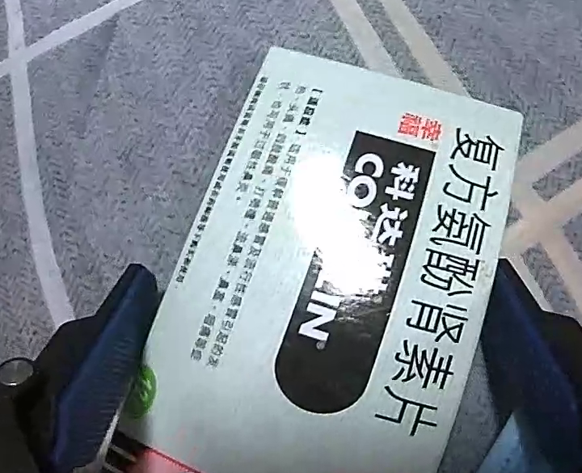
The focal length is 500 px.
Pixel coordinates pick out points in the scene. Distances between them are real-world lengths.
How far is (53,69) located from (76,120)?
25 millimetres

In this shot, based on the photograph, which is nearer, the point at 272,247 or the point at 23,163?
the point at 272,247

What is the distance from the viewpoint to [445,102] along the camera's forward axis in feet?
0.383

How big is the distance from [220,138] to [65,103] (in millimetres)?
57

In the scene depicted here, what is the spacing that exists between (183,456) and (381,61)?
120 millimetres

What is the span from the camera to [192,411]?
10.6cm

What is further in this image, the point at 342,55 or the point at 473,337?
the point at 342,55

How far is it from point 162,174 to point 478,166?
3.36 inches

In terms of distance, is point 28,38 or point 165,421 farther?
point 28,38

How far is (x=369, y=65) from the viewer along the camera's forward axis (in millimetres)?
141

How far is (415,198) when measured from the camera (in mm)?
112

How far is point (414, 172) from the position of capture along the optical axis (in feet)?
0.371

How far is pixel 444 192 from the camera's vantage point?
111 mm

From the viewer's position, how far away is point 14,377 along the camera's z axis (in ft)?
0.256

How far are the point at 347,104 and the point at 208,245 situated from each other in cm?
4.8

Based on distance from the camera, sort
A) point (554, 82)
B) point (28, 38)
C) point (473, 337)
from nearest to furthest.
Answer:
point (473, 337)
point (554, 82)
point (28, 38)

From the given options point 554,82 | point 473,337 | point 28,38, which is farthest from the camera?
point 28,38

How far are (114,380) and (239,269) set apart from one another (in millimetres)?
38

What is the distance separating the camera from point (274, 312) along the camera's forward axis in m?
0.109

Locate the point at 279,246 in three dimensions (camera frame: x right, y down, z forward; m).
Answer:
(-0.003, 0.002, 0.113)

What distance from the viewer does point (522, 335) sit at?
0.302 ft

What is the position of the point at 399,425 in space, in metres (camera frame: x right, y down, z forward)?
(0.023, 0.042, 0.101)

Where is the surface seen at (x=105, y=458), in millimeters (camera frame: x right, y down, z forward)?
(-44, 55, 106)
